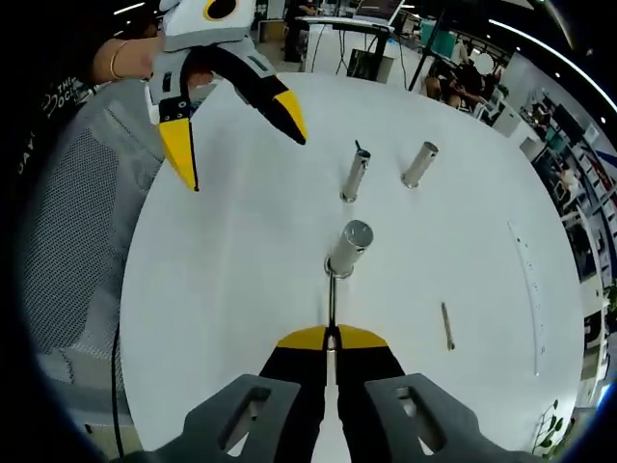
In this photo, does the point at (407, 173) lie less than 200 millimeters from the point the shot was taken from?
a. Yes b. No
b. No
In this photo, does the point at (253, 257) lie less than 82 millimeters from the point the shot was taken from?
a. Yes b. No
b. No
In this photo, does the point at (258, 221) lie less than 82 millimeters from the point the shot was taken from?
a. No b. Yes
a. No
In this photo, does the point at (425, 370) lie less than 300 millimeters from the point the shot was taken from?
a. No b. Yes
b. Yes
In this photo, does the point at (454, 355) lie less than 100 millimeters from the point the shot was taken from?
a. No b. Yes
a. No
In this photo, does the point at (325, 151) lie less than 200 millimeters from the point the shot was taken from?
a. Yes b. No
b. No
